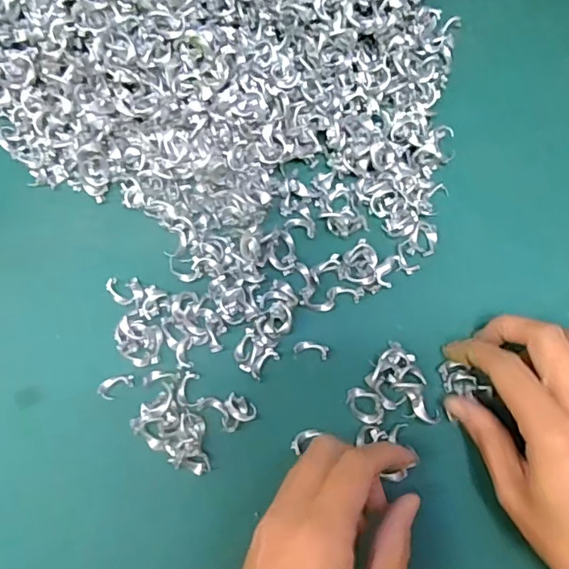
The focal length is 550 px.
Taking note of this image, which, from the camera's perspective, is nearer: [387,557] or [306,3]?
[387,557]

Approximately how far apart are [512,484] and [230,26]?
11.10 inches

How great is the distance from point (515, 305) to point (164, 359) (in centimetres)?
20.2

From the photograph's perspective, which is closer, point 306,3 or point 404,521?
point 404,521

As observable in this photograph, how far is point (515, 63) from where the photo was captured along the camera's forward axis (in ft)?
1.18

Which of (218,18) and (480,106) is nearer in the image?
(218,18)

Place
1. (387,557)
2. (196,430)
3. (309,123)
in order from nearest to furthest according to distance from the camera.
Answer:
(387,557), (196,430), (309,123)

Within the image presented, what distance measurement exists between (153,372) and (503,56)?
11.64 inches

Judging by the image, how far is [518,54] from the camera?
1.184 ft

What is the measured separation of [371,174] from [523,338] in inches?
4.87

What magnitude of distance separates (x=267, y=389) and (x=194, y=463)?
0.05m

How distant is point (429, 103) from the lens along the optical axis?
1.091ft

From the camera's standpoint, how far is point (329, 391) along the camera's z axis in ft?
0.98

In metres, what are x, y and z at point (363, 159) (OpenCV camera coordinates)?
(0.045, -0.072, 0.317)

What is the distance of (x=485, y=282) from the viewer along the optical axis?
0.32 m

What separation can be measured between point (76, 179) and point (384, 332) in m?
0.20

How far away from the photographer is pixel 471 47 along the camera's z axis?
0.35 m

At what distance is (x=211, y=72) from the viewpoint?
30.4cm

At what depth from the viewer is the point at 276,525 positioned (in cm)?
22.1

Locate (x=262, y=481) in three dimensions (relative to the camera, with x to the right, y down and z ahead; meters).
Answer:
(-0.012, 0.104, 0.291)

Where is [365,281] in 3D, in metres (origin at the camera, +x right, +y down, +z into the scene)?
(0.046, -0.002, 0.311)

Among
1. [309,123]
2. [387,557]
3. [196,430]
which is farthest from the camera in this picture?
[309,123]

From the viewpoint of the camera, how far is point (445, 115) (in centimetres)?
33.3
